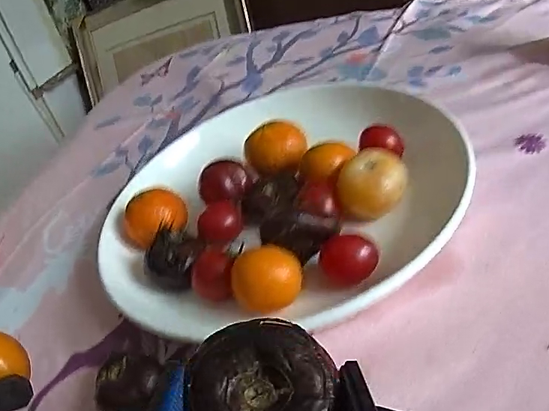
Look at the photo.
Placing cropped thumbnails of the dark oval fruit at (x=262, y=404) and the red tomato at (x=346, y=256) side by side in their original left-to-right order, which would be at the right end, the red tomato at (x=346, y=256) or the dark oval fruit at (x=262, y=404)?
the red tomato
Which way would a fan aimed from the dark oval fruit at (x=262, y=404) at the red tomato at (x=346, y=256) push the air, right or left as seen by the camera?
right
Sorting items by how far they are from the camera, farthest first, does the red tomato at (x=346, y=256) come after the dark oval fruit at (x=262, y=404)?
no
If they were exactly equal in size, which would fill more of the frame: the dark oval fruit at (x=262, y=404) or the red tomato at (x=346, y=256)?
the dark oval fruit
